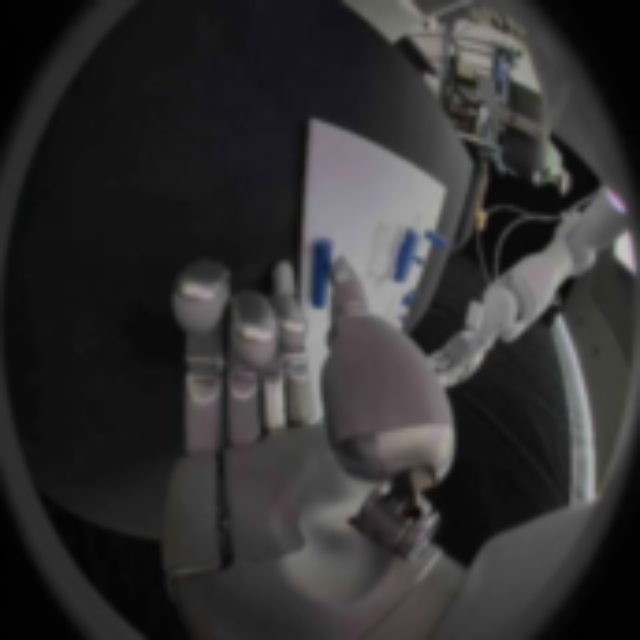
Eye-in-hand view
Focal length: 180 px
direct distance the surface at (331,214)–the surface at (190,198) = 4 inches
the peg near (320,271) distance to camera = 6 inches
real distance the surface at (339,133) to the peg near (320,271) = 3 inches
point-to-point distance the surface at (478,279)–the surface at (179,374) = 104 inches
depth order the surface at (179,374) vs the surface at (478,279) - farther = the surface at (478,279)
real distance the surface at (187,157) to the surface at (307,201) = 3 inches
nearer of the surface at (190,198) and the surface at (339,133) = the surface at (190,198)
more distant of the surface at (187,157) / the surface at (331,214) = the surface at (331,214)
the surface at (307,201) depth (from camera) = 5 inches
